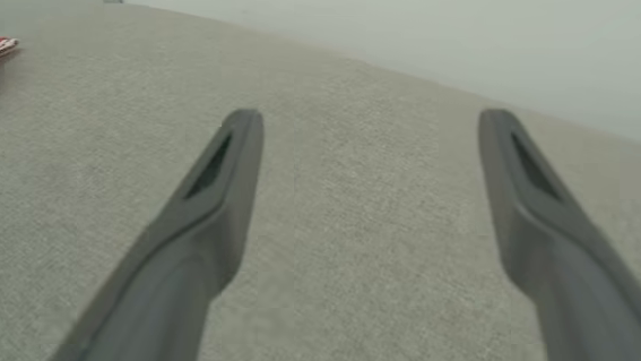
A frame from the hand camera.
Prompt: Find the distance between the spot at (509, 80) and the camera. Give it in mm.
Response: Roughly 577 mm from the viewpoint.

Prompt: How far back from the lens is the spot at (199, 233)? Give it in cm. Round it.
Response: The depth is 8 cm.

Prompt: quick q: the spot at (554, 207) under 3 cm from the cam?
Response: No

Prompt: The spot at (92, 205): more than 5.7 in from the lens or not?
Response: Yes

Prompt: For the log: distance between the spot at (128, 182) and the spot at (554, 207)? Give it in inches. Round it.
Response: Roughly 12 in.

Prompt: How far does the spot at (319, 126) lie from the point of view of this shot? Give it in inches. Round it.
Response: Roughly 16 in from the viewpoint.

